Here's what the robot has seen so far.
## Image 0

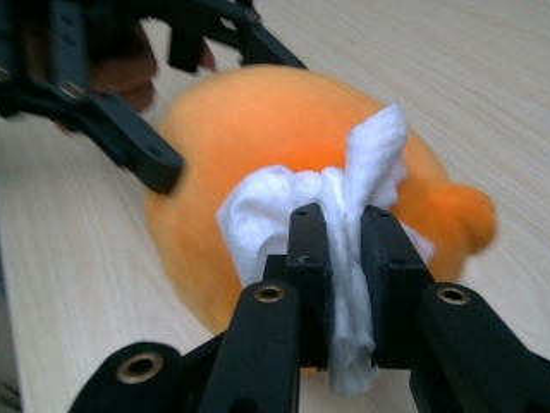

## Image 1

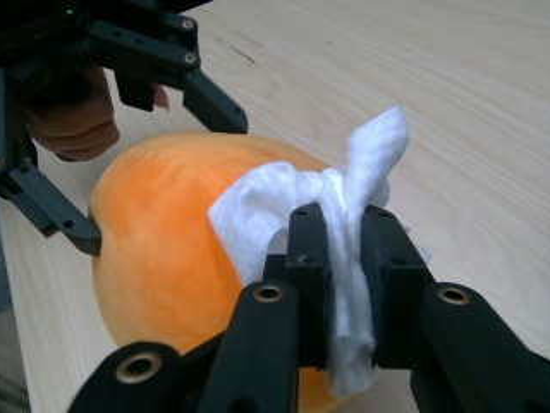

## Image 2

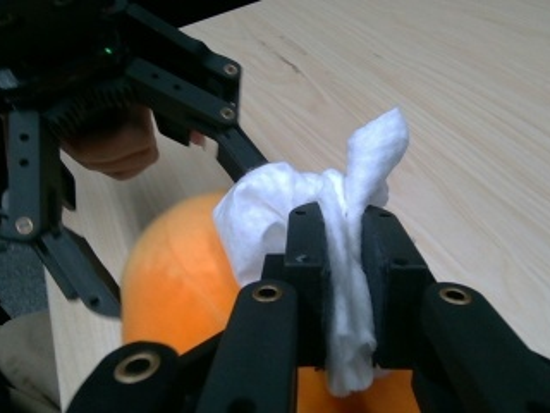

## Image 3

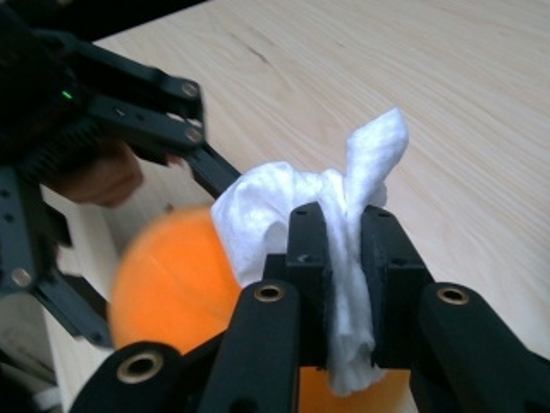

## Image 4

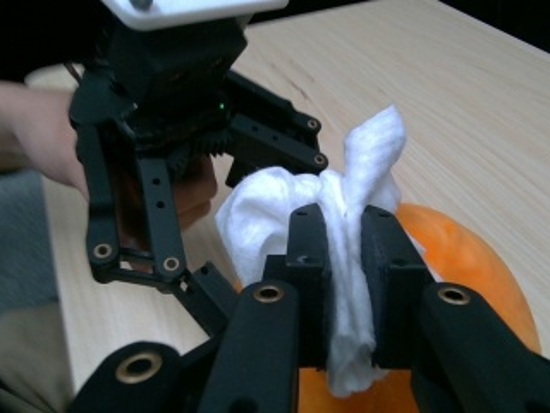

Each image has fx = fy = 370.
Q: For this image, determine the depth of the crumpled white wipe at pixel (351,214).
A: around 3.8 inches
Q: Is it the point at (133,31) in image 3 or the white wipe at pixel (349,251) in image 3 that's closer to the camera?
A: the white wipe at pixel (349,251) in image 3
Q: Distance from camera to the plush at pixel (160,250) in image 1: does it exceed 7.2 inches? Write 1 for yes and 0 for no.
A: 0
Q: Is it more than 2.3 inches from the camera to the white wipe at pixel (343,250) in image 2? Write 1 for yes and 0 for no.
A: 1
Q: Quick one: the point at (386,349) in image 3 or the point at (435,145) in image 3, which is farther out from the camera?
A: the point at (435,145) in image 3
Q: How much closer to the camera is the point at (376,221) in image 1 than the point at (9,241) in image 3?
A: 2.2 inches
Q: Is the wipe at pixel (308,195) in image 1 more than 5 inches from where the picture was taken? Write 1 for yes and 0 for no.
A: 0
